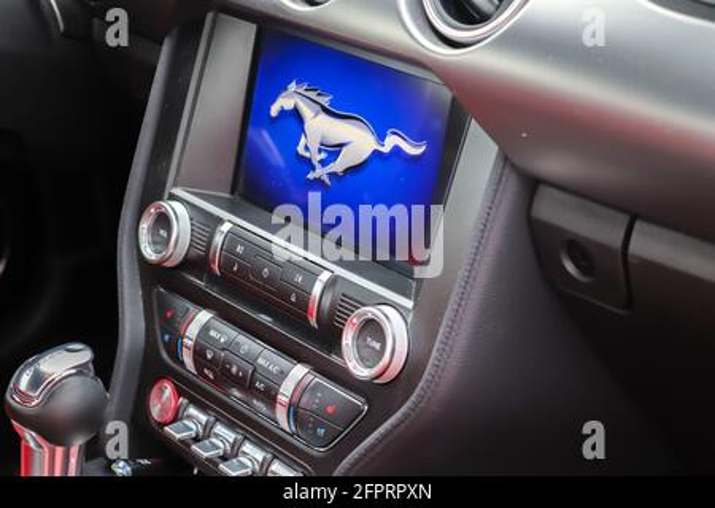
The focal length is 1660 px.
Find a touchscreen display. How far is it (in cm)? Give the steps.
Pixel: (340, 134)
Edges: (250, 111), (442, 157)
Apparent size = √((442 - 250)² + (157 - 111)²) = 197 px
True size ≈ 13.4 cm
Distance = focal length · true size / apparent size = 1660 · 13.4 / 197 = 112.9 cm
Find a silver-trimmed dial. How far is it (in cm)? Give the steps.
Pixel: (375, 343)
Edges: (375, 381), (377, 305)
Apparent size = √((377 - 375)² + (381 - 305)²) = 76 px
True size ≈ 5.0 cm
Distance = focal length · true size / apparent size = 1660 · 5.0 / 76 = 109.2 cm
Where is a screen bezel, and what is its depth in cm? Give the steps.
Pixel: (450, 130)
Edges: (247, 86), (453, 172)
Apparent size = √((453 - 247)² + (172 - 86)²) = 223 px
True size ≈ 14.2 cm
Distance = focal length · true size / apparent size = 1660 · 14.2 / 223 = 105.7 cm
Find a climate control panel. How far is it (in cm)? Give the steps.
Pixel: (255, 373)
Edges: (156, 313), (348, 429)
Apparent size = √((348 - 156)² + (429 - 313)²) = 224 px
True size ≈ 16.0 cm
Distance = focal length · true size / apparent size = 1660 · 16.0 / 224 = 118.6 cm
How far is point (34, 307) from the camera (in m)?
1.455
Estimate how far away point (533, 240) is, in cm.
104.2
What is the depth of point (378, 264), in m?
1.114
